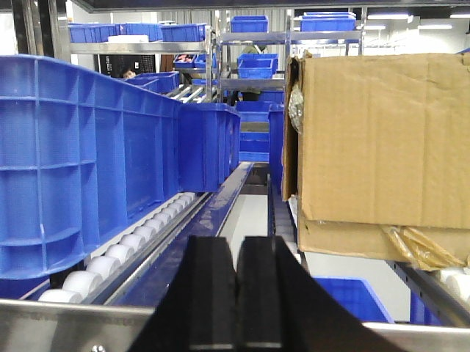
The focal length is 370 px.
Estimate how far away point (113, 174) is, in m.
0.386
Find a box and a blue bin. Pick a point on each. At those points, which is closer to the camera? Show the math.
Box: at (380, 153), depth ≈ 33.9 cm
Blue bin: at (353, 292), depth ≈ 109.3 cm
Compare the depths: 33.9 < 109.3
Closer: box
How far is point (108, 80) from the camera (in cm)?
35.4
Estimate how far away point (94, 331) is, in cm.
20.7
